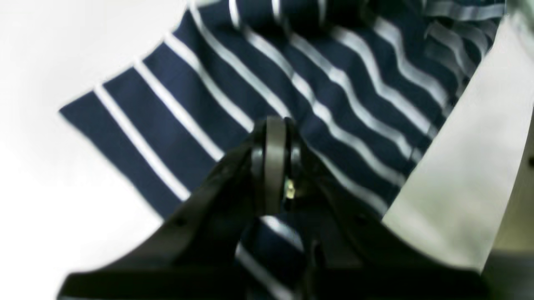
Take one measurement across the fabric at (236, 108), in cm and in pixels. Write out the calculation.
Real size: about 29.6 cm
Opposite edges: (61, 110), (453, 106)
Size in pixels = sqrt((453 - 61)^2 + (110 - 106)^2) = 392 px
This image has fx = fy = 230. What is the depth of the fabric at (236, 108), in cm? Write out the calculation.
Distance from the camera = focal length * real size / size in pixels = 230 * 29.6 / 392 = 17.4 cm
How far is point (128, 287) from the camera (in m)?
0.038
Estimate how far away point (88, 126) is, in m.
0.142
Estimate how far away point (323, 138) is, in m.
0.170
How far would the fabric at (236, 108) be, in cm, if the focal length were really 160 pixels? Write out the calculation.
Distance from the camera = focal length * real size / size in pixels = 160 * 29.6 / 392 = 12.1 cm
